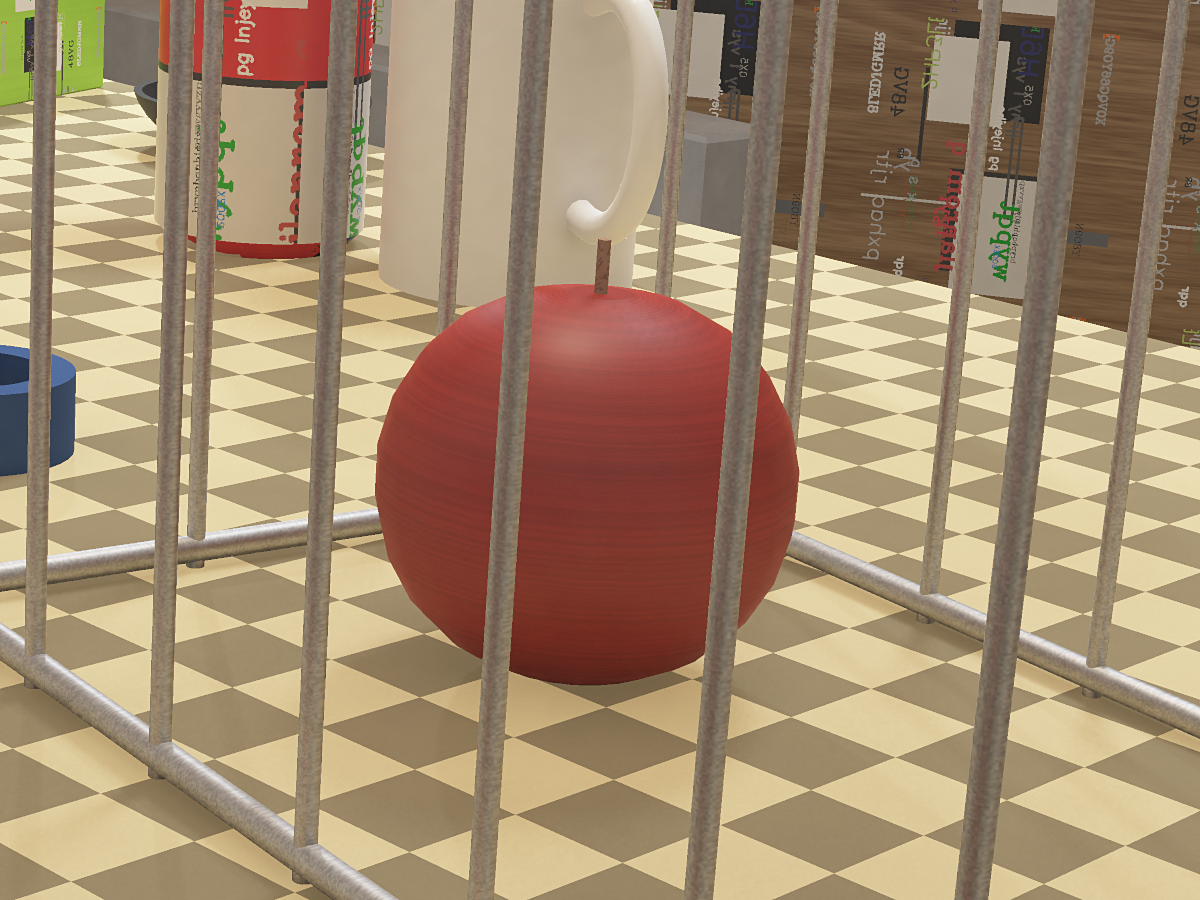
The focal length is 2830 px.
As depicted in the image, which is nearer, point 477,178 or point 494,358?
point 494,358

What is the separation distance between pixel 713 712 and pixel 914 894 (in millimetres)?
114

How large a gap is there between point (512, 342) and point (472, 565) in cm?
12.9

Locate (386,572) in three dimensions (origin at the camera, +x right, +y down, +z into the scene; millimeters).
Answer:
(-45, 26, 591)

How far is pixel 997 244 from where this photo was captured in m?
3.15

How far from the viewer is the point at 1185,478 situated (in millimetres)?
705

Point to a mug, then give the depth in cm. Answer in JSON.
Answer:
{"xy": [572, 142], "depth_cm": 81.9}

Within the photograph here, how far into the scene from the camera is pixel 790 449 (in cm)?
52.4

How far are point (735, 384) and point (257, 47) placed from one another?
1.736ft

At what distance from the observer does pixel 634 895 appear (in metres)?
0.45

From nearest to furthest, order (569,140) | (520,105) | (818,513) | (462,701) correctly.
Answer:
(520,105)
(462,701)
(818,513)
(569,140)

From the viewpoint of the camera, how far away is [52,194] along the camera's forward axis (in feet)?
1.61

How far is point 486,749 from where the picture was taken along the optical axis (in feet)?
1.30

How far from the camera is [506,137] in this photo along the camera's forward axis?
32.06 inches

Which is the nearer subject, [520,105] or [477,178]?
[520,105]

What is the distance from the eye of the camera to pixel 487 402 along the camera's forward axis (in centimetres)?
50.3

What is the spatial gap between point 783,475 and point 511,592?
138 mm

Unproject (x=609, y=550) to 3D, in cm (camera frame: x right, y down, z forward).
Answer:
(0.2, 1.8, 49.8)
